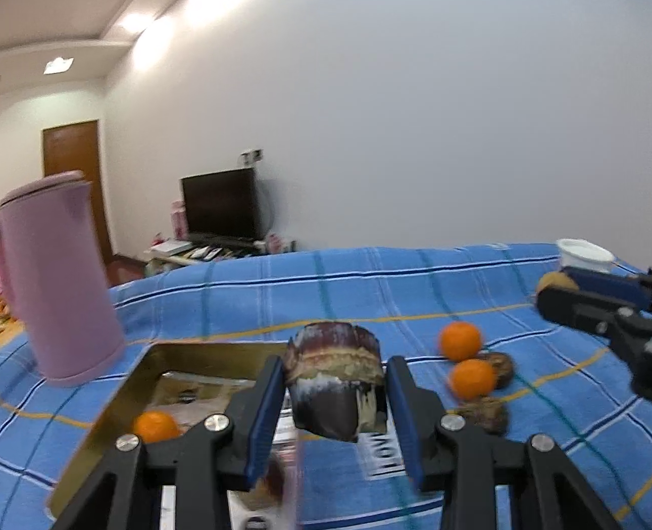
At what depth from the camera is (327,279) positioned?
40.8 centimetres

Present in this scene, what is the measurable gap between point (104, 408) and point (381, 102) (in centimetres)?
149.9

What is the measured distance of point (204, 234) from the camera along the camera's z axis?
2.07 meters

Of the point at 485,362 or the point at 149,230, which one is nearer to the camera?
the point at 485,362

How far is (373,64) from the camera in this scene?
1259mm

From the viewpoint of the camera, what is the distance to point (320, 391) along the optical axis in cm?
9.8

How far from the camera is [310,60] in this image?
1.42 metres

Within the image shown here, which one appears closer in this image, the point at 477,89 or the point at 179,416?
the point at 179,416

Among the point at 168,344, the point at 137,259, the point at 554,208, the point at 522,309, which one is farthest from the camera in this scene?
the point at 137,259

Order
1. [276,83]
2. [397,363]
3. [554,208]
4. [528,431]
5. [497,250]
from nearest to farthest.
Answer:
[397,363] → [528,431] → [497,250] → [554,208] → [276,83]

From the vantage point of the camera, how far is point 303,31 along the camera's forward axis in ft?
4.52

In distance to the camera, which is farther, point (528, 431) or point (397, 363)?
point (528, 431)

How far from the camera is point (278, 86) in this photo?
157.2cm

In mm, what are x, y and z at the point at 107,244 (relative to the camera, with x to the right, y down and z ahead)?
(-3014, -339, 3483)

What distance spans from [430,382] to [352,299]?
15.9 centimetres

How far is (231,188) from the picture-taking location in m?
1.81

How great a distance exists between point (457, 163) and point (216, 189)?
1.44m

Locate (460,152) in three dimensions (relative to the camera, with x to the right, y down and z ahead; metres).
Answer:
(0.576, -0.497, 1.186)

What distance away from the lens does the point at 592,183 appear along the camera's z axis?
0.88 m

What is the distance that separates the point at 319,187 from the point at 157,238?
61.35 inches

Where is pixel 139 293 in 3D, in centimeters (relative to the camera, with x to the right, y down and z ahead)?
(-27.3, 3.8, 39.2)

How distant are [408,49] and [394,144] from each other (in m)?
0.49

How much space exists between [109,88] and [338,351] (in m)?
4.59
